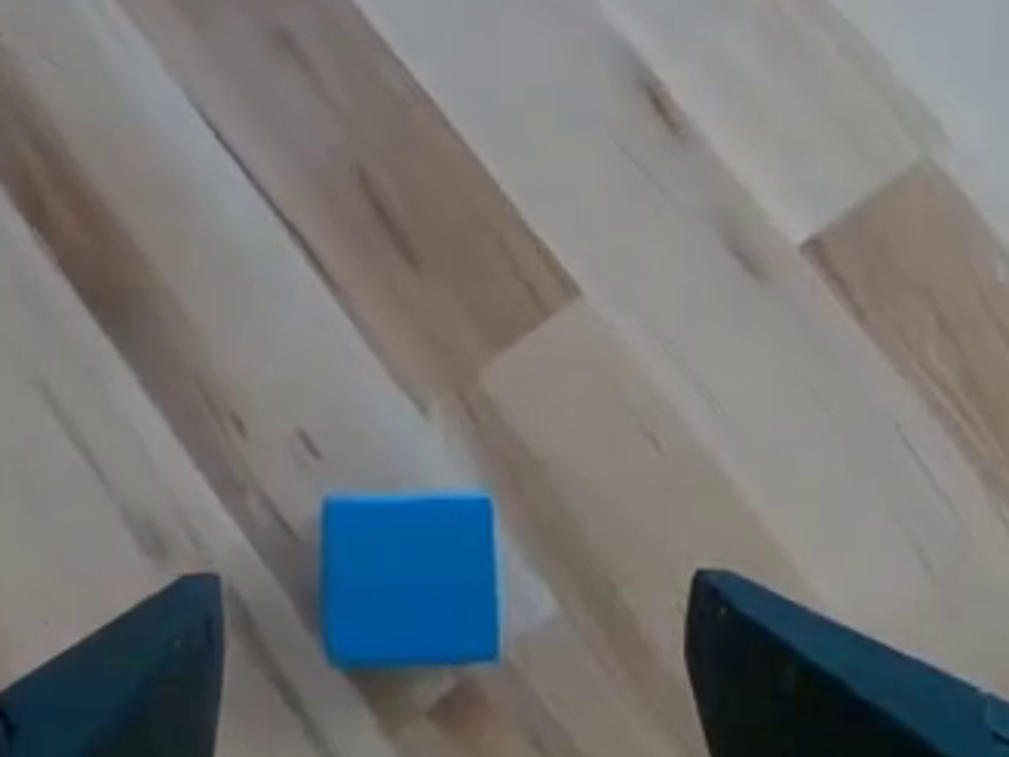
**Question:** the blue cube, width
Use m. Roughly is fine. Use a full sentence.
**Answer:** The breadth of the blue cube is about 0.03 meters.

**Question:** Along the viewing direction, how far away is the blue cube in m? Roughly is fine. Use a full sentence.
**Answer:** In camera coordinates, the blue cube has a depth of 0.18 meters.

